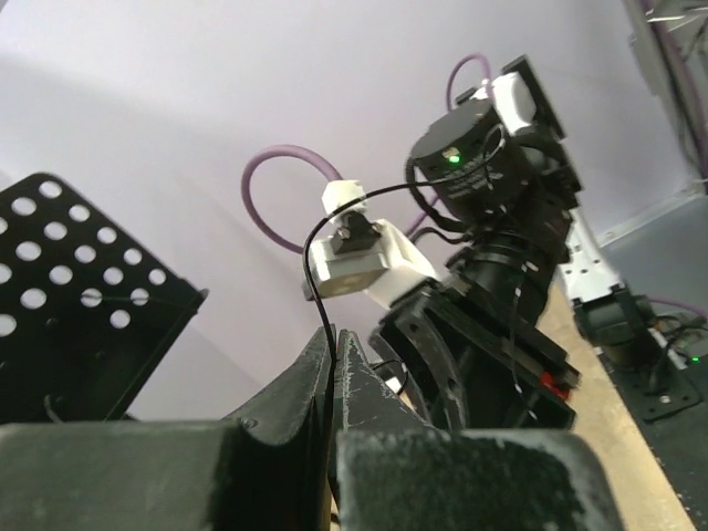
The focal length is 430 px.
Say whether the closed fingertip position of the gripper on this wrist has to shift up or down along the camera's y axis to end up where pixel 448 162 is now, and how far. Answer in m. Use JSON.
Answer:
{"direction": "up", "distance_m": 0.084}

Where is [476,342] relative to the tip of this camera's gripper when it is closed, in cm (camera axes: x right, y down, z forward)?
(6.5, 1.2, 6.4)

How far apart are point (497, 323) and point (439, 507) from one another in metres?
0.20

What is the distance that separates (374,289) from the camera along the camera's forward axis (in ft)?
0.82

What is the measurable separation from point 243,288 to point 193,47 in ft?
1.56

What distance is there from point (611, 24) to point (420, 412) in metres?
0.68

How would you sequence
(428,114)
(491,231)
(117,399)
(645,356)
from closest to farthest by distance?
(491,231) → (117,399) → (645,356) → (428,114)

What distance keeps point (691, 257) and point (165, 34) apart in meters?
0.90

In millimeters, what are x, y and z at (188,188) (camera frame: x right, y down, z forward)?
(-332, -155, 826)

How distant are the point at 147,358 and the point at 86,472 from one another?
581 millimetres

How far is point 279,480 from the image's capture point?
0.157ft

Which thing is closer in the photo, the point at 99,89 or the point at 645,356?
the point at 645,356

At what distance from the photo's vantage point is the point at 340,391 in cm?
9.2

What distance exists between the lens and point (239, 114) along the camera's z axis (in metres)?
0.74

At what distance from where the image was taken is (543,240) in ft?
0.86

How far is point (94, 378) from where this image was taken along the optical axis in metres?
0.49

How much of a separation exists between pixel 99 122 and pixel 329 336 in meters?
0.83

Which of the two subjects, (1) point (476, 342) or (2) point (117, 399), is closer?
(1) point (476, 342)

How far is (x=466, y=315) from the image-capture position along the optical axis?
0.719 feet

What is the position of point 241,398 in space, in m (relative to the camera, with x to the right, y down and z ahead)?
(-0.290, 0.315, 1.043)

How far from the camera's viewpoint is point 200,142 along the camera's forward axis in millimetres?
774

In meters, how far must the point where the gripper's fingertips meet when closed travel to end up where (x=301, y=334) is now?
0.88

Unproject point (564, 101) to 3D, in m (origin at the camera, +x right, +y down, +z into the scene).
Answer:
(0.332, -0.274, 0.697)

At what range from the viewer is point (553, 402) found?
21.4 centimetres

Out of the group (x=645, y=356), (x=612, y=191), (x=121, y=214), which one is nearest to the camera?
(x=645, y=356)

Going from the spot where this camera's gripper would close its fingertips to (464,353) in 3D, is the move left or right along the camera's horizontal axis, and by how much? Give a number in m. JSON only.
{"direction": "right", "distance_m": 0.060}

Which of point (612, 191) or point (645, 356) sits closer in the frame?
point (645, 356)
